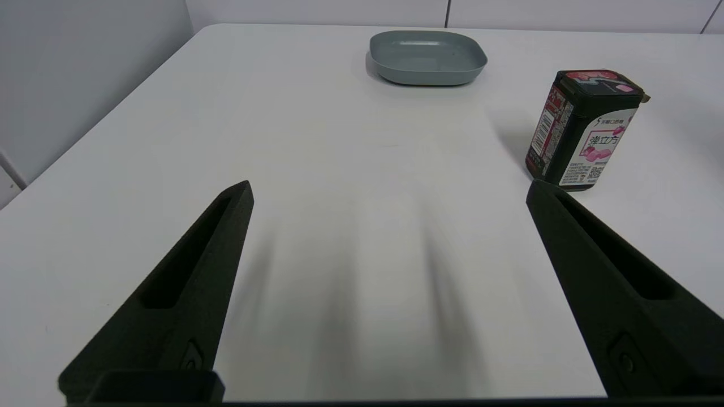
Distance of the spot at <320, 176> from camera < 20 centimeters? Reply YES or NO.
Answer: NO
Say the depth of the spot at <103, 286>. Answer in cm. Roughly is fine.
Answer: about 21 centimeters
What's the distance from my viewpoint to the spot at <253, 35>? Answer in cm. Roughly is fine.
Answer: about 54 centimeters
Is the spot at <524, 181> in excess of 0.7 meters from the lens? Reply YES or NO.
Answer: NO
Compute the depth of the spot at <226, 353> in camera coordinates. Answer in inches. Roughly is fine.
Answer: about 7 inches
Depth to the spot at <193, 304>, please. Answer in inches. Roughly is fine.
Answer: about 3 inches
